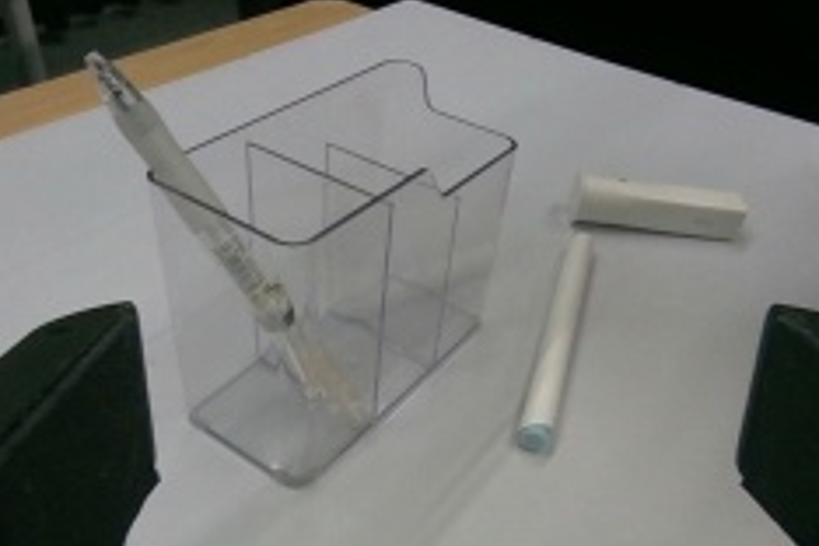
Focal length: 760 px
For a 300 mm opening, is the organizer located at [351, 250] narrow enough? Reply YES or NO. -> YES
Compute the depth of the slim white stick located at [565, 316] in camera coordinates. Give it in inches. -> around 13.1 in
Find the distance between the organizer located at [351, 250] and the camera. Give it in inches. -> around 8.7 in
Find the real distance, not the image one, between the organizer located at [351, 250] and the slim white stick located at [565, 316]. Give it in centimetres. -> around 14.3 cm
